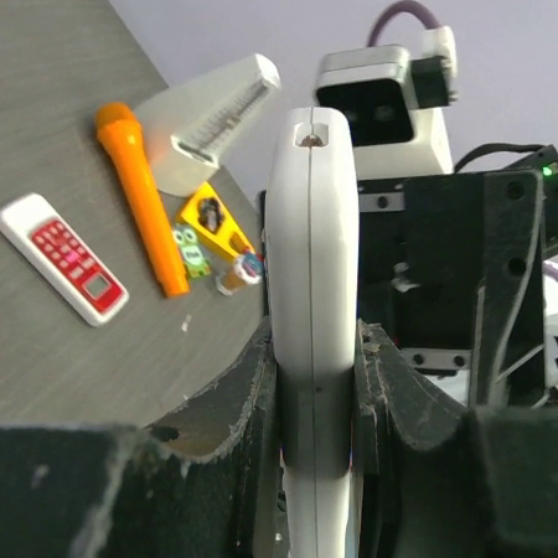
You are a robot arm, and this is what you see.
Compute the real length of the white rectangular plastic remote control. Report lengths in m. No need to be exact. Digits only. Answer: 0.13
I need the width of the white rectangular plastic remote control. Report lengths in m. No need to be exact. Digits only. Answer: 0.05
